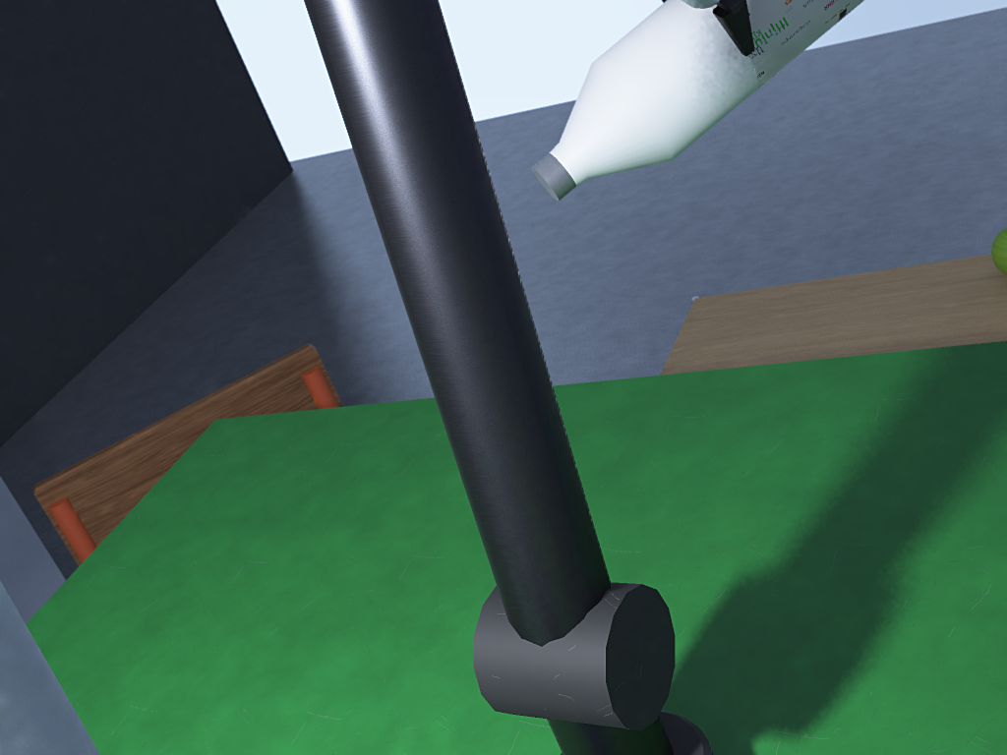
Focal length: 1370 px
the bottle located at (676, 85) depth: 36 in.
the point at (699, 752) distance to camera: 32 in.
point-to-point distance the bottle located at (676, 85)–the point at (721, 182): 130 in.
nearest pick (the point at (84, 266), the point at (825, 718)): The point at (825, 718).
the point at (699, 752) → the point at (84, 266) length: 170 in.
